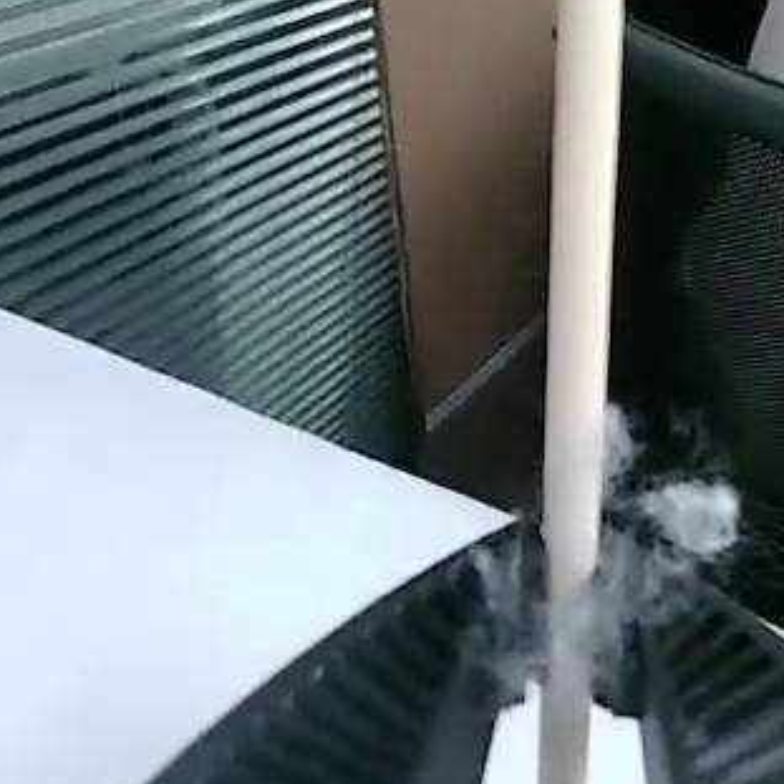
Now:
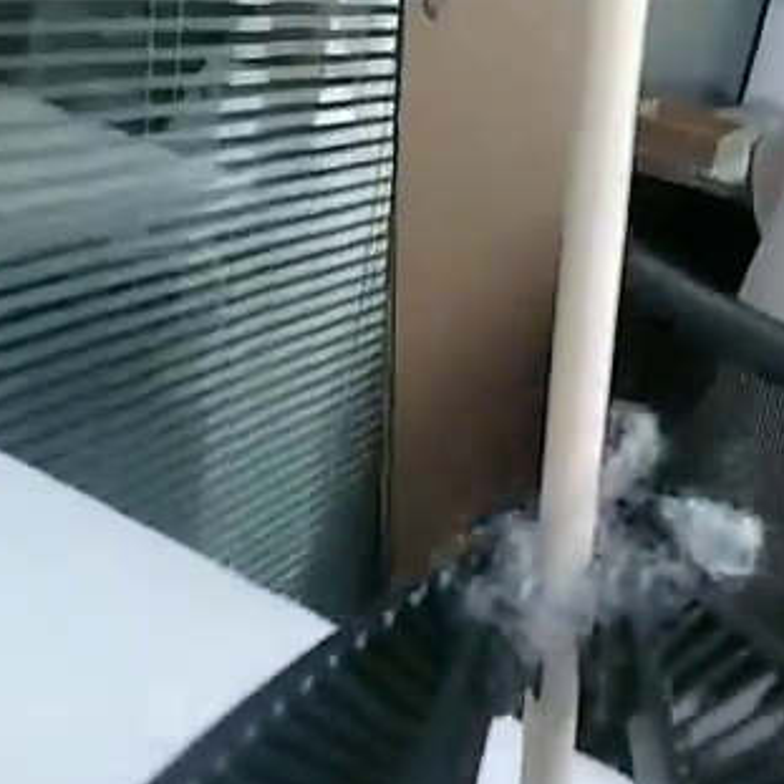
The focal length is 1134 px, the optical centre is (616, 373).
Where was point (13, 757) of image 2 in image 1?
[43, 600]
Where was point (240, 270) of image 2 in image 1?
[229, 93]
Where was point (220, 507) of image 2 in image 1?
[241, 341]
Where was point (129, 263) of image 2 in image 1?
[112, 95]
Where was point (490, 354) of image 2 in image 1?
[498, 160]
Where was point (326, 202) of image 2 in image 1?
[307, 10]
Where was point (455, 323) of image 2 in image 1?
[458, 131]
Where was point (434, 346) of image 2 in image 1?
[440, 157]
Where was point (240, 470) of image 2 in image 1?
[259, 300]
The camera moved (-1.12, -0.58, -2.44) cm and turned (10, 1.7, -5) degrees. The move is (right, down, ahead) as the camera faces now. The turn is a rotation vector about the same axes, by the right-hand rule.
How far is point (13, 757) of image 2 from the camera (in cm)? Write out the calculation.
Match in image 1: (43, 600)
Lens distortion: small
Corrected for the turn = (43, 600) rotated by (-10, -1.7, 5) degrees = (-57, 764)
Disparity in x = -57 - 13 = -70 px
Pixels from centre = -57 - 616 = -673 px
Depth = (focal length * move right - pixels from centre * move ahead) / disparity = (1134 * (-1.12) - (-673) * (-2.44)) / (-70) = (-1270.08 - 1642.12) / (-70) = -2912.2 / (-70) = 41.6 cm
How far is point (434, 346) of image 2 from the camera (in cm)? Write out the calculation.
Match in image 1: (440, 157)
Lens distortion: small
Corrected for the turn = (440, 157) rotated by (-10, -1.7, 5) degrees = (420, 341)
Disparity in x = 420 - 434 = -14 px
Pixels from centre = 420 - 616 = -196 px
Depth = (focal length * move right - pixels from centre * move ahead) / disparity = (1134 * (-1.12) - (-196) * (-2.44)) / (-14) = (-1270.08 - 478.24) / (-14) = -1748.32 / (-14) = 124.9 cm
